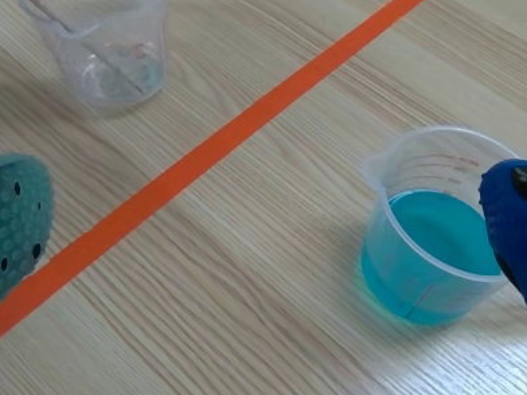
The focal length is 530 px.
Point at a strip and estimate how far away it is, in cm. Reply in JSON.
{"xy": [41, 285], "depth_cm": 30.8}
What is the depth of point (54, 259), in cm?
31.7
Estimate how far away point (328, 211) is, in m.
0.357
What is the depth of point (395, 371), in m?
0.303
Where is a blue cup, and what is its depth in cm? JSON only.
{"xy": [429, 265], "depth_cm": 26.1}
